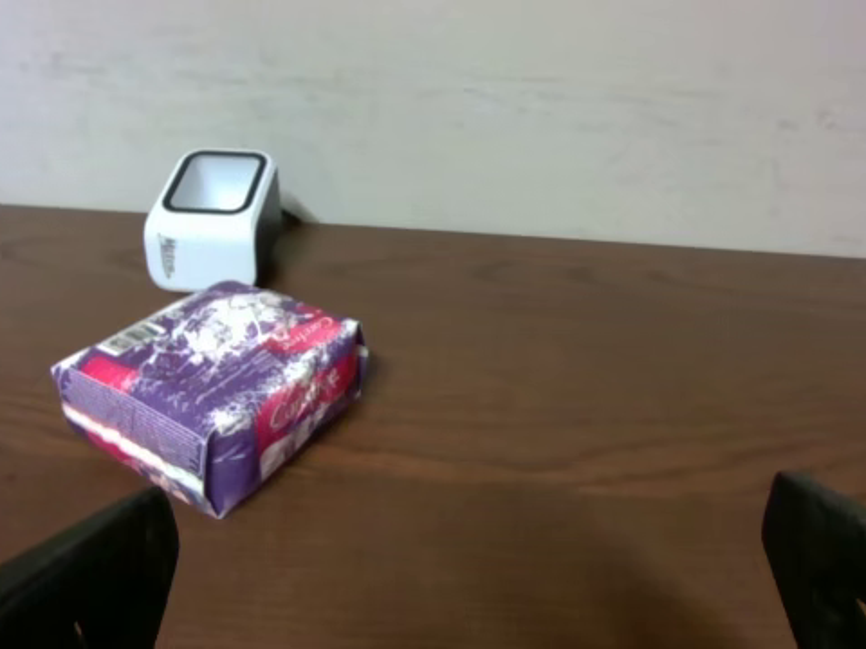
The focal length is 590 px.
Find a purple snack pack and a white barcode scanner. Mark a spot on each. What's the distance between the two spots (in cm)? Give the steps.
Purple snack pack: at (201, 395), depth: about 28.2 cm
White barcode scanner: at (213, 219), depth: about 45.4 cm
Difference across the image: about 13.3 cm
Depth difference = 45.4 - 28.2 = 17.2 cm
Straight-line distance = sqrt(difference across the image^2 + depth difference^2) = sqrt(13.3^2 + 17.2^2) = 21.7 cm
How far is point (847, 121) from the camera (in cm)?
53.5
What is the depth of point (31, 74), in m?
0.553
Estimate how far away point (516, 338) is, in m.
0.443
